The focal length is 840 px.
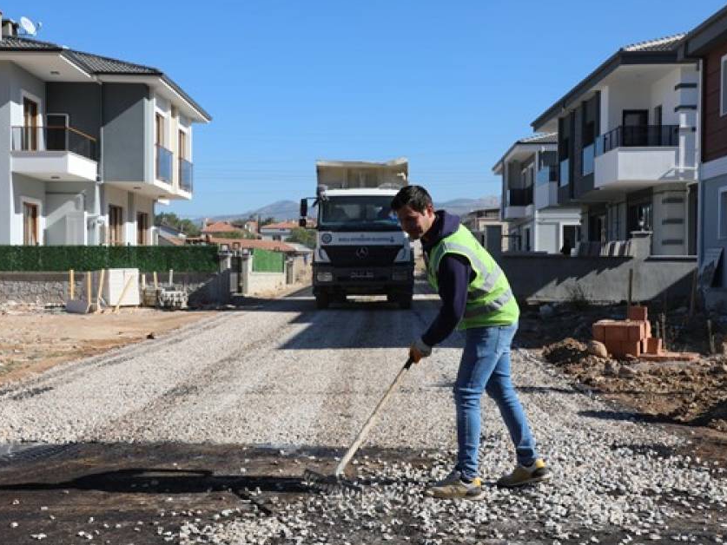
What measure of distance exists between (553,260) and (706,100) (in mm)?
4933

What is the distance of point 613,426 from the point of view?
7231 mm

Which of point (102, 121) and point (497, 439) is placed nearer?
point (497, 439)

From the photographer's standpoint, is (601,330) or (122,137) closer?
(601,330)

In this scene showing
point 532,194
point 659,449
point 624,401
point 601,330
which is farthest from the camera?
point 532,194

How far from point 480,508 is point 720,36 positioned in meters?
15.2

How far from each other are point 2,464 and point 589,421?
15.8ft

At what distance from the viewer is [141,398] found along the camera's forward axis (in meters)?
8.71

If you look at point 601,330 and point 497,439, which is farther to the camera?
point 601,330

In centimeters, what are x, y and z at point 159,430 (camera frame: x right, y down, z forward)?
(-173, 135, 711)

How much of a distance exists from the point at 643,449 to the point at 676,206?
19662 mm

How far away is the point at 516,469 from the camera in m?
5.35

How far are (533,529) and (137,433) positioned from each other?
373cm

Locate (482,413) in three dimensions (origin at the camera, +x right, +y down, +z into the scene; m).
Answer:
(1.09, 1.30, 7.77)

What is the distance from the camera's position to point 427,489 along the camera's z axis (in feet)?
16.8

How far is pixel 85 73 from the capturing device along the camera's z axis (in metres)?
26.7

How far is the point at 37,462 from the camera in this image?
6041 millimetres

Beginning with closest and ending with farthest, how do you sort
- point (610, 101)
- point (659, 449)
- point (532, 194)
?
point (659, 449) → point (610, 101) → point (532, 194)

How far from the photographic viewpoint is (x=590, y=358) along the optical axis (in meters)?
11.0

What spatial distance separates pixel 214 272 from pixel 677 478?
65.6 ft

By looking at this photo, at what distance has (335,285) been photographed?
2015 cm

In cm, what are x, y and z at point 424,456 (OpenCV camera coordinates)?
(44, 134, 612)

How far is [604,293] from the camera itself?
20.5 metres
